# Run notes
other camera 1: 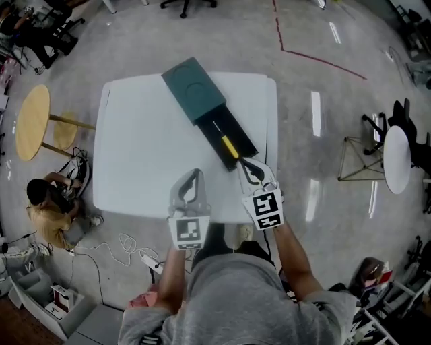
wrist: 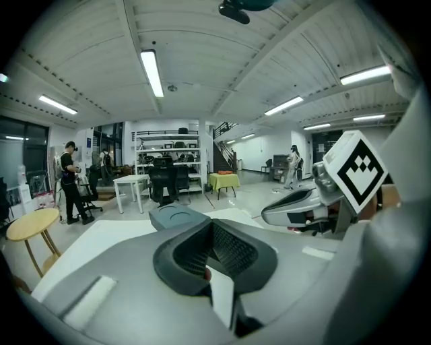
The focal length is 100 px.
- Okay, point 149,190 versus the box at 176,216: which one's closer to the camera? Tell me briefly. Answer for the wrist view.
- Should be the box at 176,216.
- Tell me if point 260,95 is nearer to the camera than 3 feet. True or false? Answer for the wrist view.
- False
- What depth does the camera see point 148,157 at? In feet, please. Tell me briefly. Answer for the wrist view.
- Somewhere near 9 feet.
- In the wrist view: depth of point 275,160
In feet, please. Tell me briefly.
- Estimated at 16 feet.
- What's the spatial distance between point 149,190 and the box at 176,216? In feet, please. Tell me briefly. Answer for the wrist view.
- Around 6 feet, point to point.
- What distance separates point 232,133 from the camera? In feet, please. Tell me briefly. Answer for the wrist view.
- I'd say 19 feet.
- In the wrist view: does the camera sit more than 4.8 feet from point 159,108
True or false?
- True
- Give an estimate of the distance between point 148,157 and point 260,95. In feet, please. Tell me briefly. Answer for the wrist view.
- They're about 13 feet apart.
